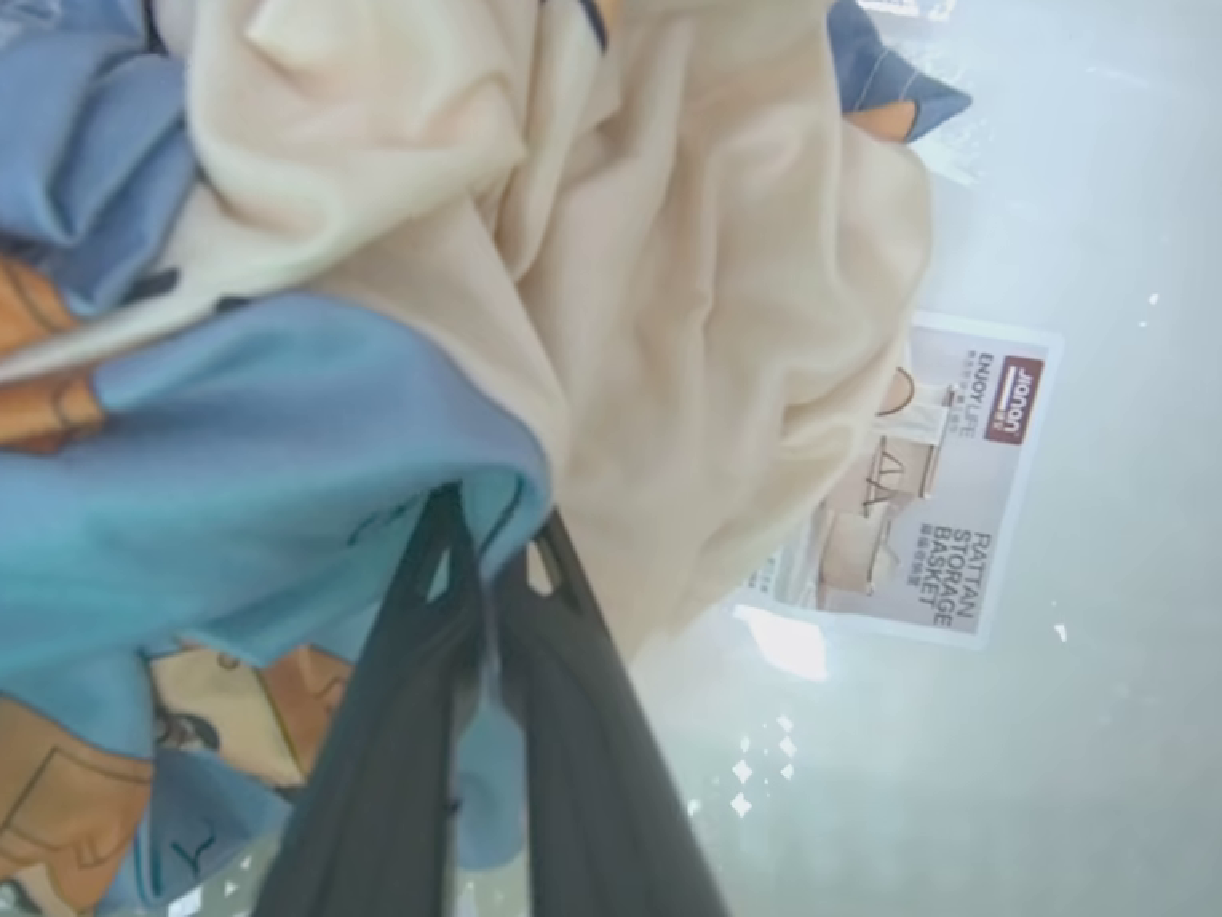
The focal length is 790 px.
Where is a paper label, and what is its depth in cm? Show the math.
Location: (893, 559)
Edges: (864, 623), (945, 317)
Apparent size = √((945 − 864)² + (623 − 317)²) = 317 px
Physical size ≈ 5.3 cm
Distance = focal length × physical size / apparent size = 790 × 5.3 / 317 = 13.2 cm
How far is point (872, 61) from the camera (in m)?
0.11
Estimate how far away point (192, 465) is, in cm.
6.5
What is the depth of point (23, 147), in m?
0.07
